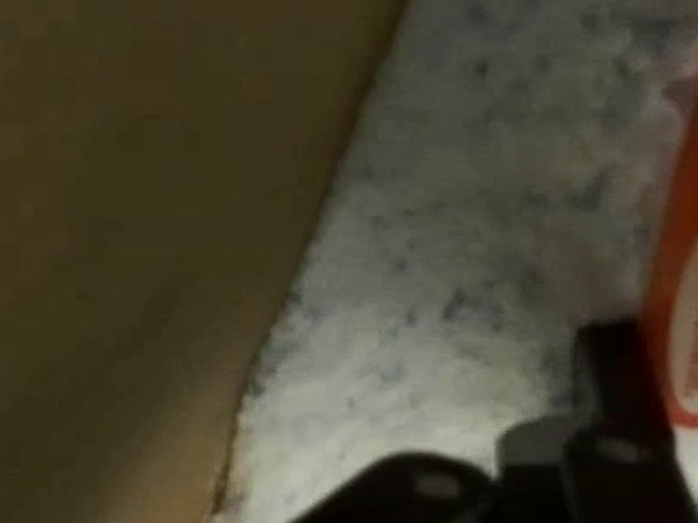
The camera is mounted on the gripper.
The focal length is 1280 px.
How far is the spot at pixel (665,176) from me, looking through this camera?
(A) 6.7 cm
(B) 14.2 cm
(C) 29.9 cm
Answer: (B)
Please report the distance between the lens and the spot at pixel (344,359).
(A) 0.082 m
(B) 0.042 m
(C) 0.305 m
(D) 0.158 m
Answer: (D)
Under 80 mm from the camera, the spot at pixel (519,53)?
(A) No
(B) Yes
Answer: (A)
